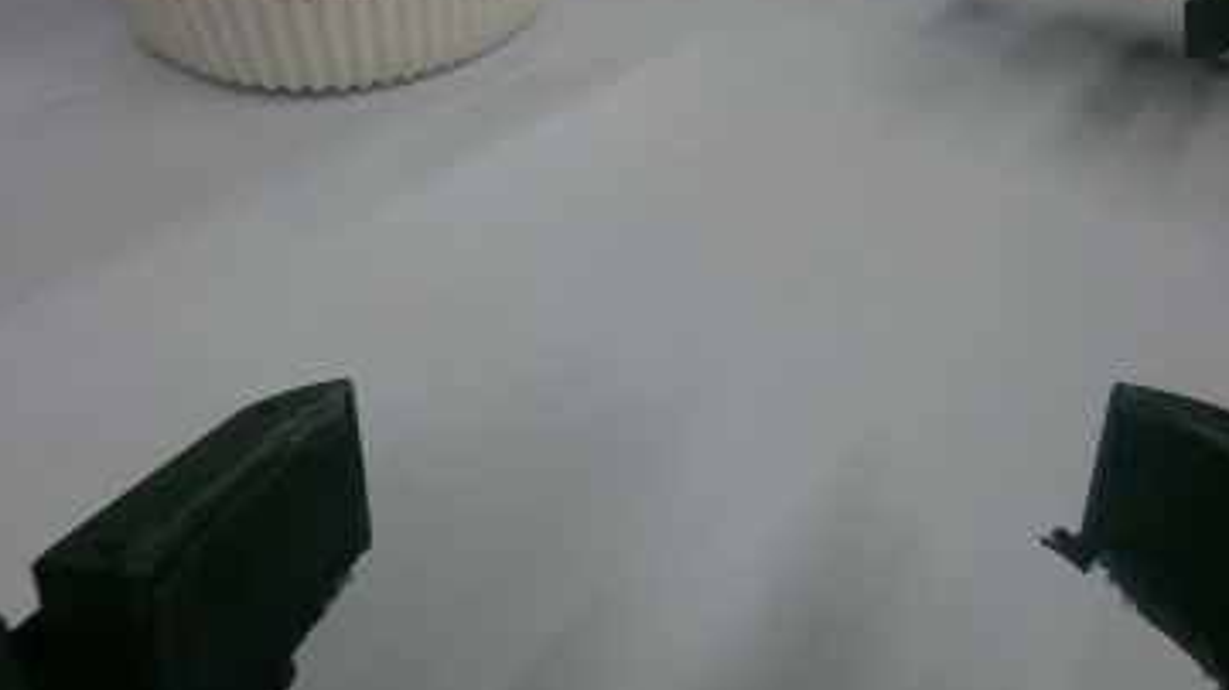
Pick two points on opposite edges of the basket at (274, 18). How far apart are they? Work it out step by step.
Real size ≈ 12.7 cm
Edge pixels: (131, 20), (530, 20)
Size in pixels = 530 − 131 = 399 px
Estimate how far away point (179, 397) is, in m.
0.158
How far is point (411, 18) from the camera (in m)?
0.231
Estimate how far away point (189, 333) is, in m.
0.170
